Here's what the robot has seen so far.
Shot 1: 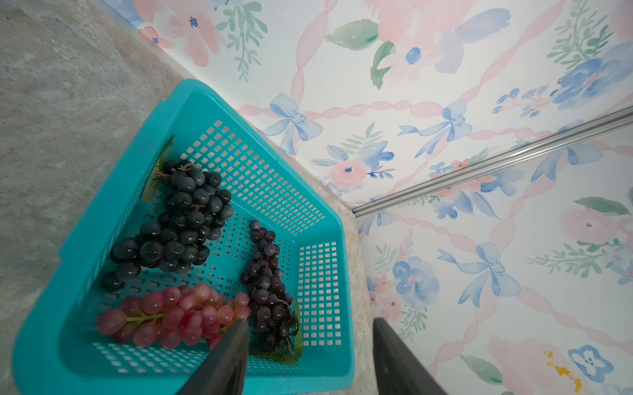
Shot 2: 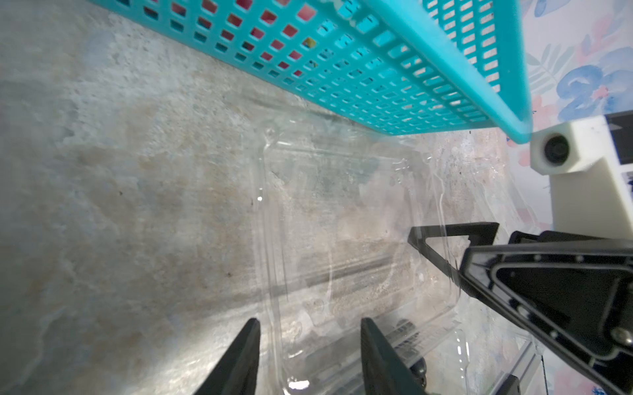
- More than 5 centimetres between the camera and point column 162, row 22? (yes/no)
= yes
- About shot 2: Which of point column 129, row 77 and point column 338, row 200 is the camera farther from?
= point column 338, row 200
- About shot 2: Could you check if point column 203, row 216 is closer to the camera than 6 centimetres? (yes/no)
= no
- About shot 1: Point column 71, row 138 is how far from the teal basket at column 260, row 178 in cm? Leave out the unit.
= 20.1
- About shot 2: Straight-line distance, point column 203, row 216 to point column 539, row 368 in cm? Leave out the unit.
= 74.1
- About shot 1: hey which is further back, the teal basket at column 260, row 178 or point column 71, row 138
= teal basket at column 260, row 178
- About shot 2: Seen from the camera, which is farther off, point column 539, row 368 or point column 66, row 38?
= point column 539, row 368
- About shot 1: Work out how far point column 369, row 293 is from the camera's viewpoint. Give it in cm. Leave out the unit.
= 78.8
